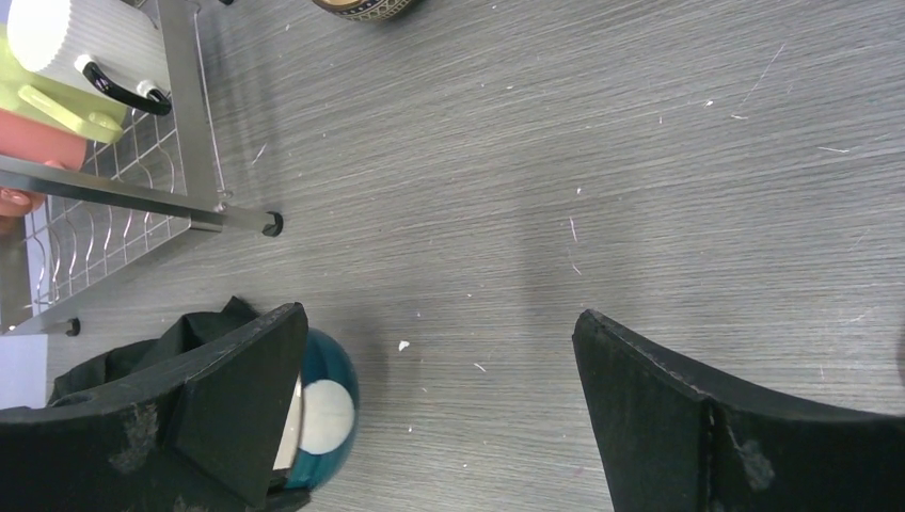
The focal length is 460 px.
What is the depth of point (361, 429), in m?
0.367
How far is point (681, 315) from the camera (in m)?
0.264
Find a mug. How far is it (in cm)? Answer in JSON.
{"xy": [83, 42], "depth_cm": 36.7}
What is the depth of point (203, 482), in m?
0.087
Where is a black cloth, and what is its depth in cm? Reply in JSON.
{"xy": [199, 328], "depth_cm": 39.7}
